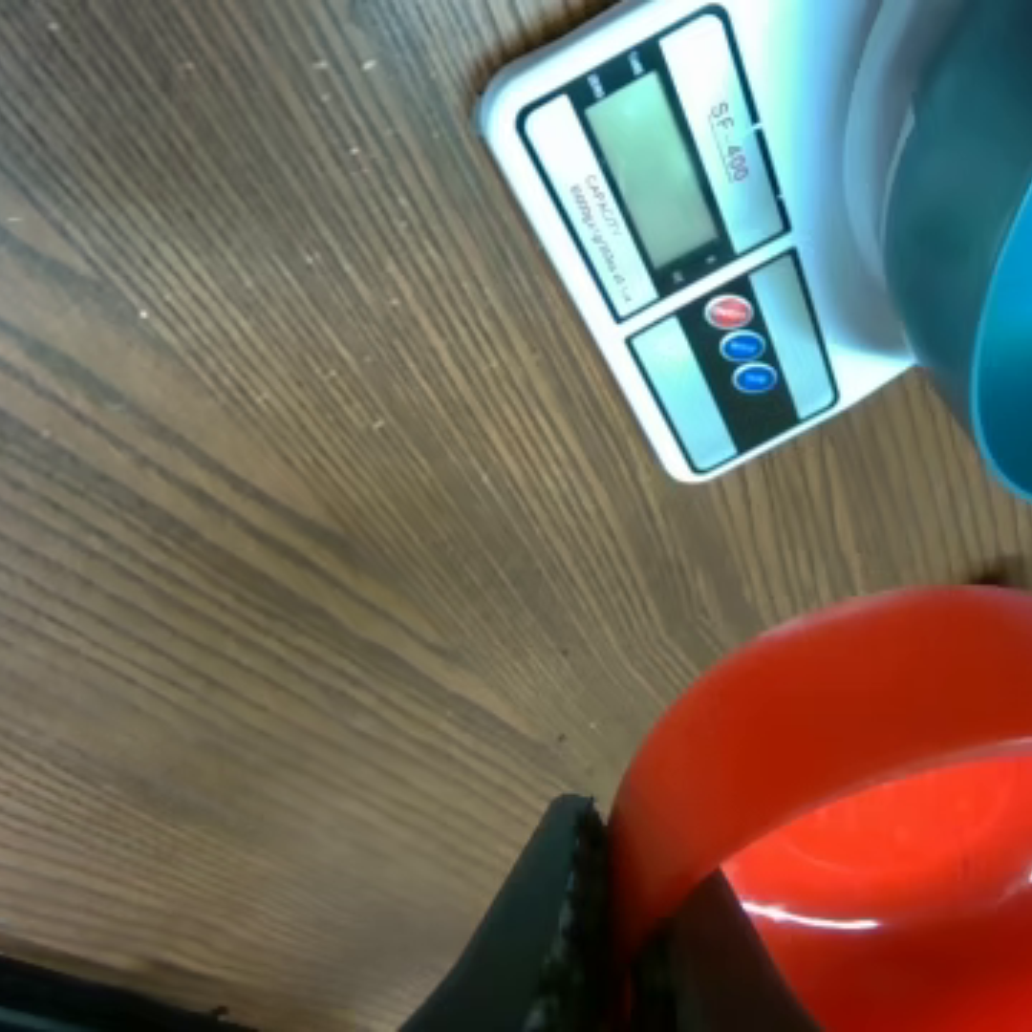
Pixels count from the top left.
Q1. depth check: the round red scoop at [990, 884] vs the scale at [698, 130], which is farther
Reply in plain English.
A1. The scale lies farther out.

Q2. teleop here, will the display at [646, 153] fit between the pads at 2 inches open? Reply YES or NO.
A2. YES.

